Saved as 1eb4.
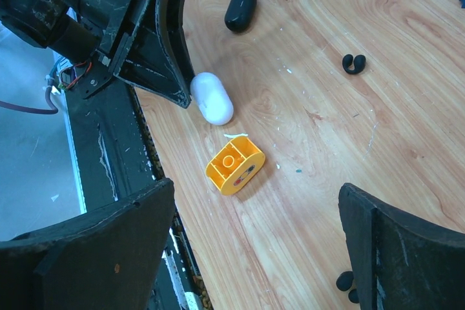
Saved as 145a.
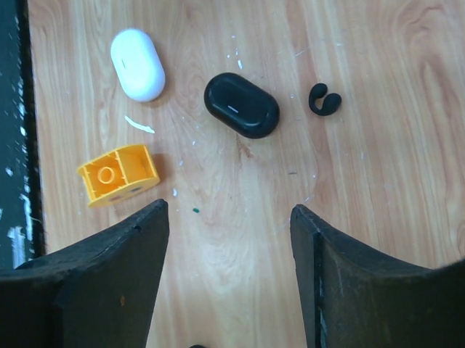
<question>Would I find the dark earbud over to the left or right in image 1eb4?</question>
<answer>right</answer>
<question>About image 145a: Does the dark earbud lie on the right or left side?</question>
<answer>right</answer>
